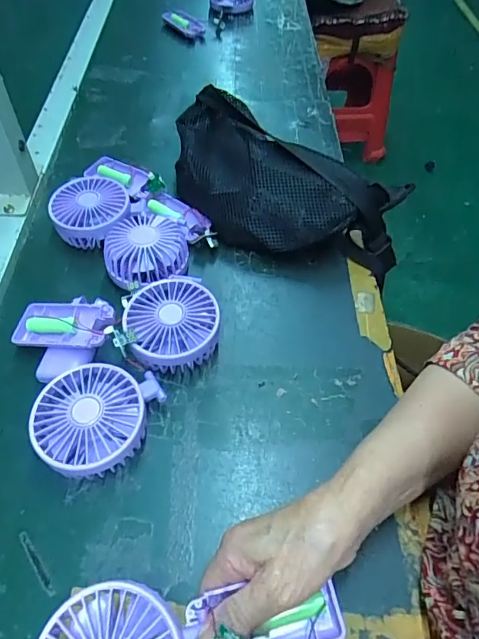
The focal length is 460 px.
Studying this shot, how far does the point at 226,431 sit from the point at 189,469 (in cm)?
4.3

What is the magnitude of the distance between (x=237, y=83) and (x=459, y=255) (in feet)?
3.857

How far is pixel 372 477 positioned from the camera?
30.1 cm

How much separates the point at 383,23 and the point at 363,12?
0.091 metres

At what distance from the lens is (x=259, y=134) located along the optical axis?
1.704 feet

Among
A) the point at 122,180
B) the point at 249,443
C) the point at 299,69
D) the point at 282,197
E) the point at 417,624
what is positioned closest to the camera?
the point at 417,624

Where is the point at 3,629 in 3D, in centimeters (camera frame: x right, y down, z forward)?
(-15.8, 20.7, 31.7)

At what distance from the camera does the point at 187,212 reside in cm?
53.5

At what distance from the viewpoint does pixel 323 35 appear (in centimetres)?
146.0

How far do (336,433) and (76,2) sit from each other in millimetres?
1162

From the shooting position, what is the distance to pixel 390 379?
43.1 cm

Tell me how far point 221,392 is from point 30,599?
202 millimetres

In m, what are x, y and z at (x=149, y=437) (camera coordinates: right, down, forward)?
(-0.077, 0.099, 0.395)

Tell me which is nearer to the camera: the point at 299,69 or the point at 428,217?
the point at 299,69

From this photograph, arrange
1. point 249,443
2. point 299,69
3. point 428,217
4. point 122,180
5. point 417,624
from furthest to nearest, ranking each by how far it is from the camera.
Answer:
point 428,217
point 299,69
point 122,180
point 249,443
point 417,624

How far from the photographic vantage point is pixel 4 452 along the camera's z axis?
387 millimetres

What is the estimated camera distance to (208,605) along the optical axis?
298 millimetres

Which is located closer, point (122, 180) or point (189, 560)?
point (189, 560)

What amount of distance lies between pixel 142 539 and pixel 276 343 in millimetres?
203

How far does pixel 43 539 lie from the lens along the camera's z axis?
350mm

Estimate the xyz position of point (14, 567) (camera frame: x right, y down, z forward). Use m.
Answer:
(-0.162, 0.178, 0.339)

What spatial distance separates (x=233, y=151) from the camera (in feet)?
1.794

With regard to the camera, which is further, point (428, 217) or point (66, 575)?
point (428, 217)
